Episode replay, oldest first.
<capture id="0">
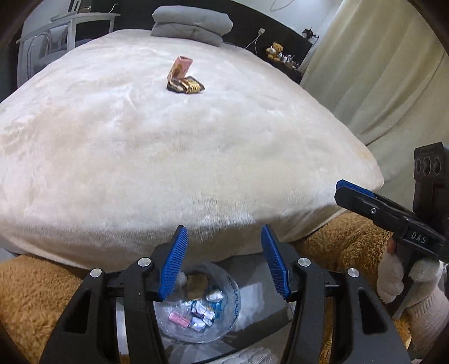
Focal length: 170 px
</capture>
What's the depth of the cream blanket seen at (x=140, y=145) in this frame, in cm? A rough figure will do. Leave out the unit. 18
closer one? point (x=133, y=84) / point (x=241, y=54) point (x=133, y=84)
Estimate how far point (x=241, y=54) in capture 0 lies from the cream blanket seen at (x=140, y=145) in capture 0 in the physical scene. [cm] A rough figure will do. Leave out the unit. 138
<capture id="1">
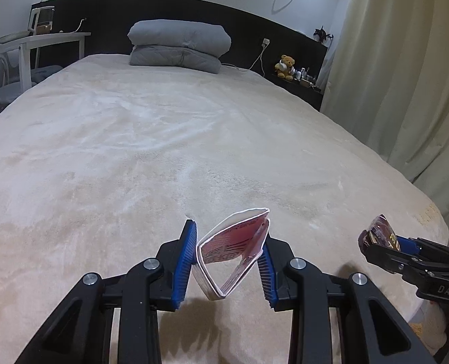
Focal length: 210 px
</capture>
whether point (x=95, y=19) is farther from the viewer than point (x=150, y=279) Yes
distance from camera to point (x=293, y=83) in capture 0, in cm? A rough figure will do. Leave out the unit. 89
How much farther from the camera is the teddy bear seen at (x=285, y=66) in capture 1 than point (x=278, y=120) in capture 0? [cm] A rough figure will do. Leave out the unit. 140
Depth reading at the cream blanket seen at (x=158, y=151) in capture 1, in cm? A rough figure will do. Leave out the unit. 33
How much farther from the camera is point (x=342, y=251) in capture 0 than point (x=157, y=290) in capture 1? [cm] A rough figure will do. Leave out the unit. 21
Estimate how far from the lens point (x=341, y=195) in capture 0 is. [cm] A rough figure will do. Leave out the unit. 13
